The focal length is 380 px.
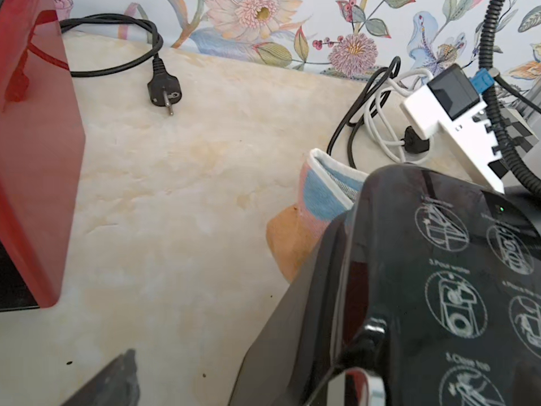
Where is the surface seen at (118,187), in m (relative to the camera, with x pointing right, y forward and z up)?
(-0.146, 0.405, 0.017)

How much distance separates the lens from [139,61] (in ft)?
1.552

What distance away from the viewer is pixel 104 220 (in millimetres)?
382

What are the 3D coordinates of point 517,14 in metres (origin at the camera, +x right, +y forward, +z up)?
(0.461, 0.618, 0.327)

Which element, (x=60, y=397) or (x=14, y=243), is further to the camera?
(x=60, y=397)

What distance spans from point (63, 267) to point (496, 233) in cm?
32.4

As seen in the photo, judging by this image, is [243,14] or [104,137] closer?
[104,137]

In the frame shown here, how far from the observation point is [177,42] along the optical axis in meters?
0.590

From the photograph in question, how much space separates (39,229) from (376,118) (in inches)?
18.29

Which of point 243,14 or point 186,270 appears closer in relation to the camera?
point 186,270

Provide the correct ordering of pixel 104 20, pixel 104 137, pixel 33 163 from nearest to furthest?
pixel 33 163, pixel 104 137, pixel 104 20

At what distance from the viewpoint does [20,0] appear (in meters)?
0.258

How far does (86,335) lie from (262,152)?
0.255 m

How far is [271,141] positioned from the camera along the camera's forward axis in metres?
0.498

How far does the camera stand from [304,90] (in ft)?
1.918

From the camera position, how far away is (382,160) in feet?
1.747

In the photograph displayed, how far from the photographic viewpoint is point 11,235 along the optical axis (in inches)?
10.04

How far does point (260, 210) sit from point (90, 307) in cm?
17.5

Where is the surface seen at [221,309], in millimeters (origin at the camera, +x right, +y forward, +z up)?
(-39, 359, -86)

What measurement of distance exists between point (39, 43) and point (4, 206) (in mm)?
117

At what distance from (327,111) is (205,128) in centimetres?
19.2

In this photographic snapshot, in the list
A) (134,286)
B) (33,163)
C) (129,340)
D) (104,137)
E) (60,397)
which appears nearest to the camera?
(33,163)

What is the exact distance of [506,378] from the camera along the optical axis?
11.7cm
